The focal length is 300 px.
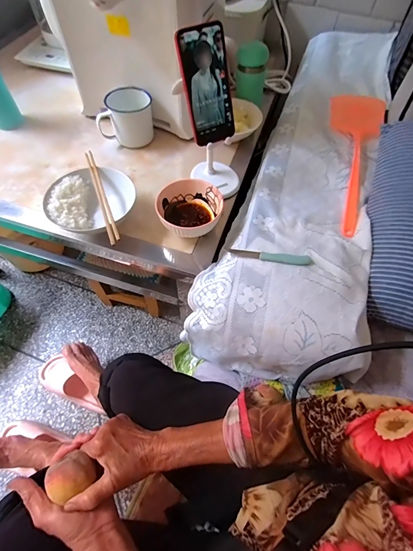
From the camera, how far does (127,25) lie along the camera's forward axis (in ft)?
1.800

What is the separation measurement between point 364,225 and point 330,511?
0.436m

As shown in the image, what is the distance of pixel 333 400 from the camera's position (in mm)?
346

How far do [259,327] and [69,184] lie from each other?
420 millimetres

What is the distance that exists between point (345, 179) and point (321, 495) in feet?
1.820

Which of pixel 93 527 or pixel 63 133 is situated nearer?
pixel 93 527

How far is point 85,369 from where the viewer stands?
2.688 ft

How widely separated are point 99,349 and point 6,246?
40.8 cm

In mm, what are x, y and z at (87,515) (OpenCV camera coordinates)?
(-138, 277, 343)

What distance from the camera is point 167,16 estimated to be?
1.650ft

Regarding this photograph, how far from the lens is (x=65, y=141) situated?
685 millimetres

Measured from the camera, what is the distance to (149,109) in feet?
2.148

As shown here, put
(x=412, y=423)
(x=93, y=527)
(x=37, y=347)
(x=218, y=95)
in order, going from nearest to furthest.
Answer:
(x=412, y=423) → (x=93, y=527) → (x=218, y=95) → (x=37, y=347)

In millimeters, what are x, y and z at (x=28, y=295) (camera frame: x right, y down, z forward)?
(-637, 73, 1062)

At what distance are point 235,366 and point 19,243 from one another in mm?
687

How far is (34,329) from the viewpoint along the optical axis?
1000 mm

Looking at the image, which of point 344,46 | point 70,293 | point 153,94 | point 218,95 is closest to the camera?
point 218,95

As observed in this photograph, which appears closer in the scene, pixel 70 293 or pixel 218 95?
pixel 218 95

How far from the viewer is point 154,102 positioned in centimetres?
65.6

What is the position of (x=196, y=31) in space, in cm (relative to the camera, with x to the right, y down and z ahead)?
(-1.5, -35.5, 43.3)

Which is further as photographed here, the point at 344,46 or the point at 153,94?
the point at 344,46

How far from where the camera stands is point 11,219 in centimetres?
55.6

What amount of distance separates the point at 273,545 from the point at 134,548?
0.166 m
